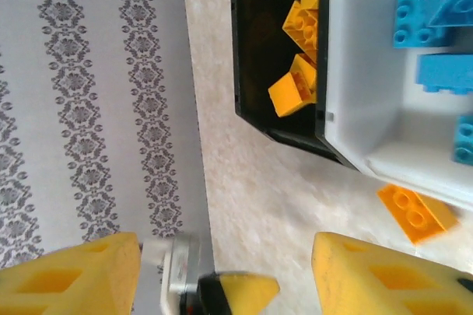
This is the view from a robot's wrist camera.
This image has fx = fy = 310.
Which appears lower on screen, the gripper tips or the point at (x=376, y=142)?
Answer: The gripper tips.
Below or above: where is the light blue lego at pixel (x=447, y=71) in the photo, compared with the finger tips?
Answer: Above.
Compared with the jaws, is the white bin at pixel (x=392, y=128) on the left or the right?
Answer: Right.
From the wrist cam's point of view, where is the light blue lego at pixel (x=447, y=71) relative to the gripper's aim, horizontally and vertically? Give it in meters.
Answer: 0.14 meters right; 0.02 meters up.
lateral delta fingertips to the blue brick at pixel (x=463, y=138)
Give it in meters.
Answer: 0.15 meters right.
